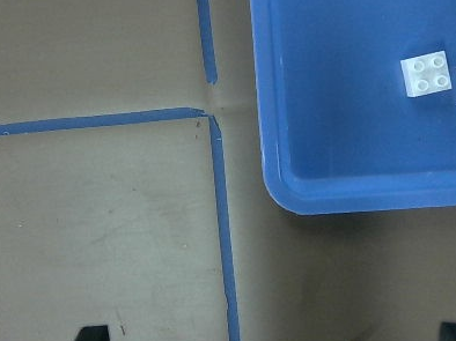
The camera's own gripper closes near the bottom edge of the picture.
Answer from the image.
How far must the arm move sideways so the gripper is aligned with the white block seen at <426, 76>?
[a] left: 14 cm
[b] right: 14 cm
b
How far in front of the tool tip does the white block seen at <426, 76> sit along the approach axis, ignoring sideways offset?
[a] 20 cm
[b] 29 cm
b
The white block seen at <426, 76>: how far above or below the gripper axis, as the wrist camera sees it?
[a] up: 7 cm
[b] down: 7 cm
a
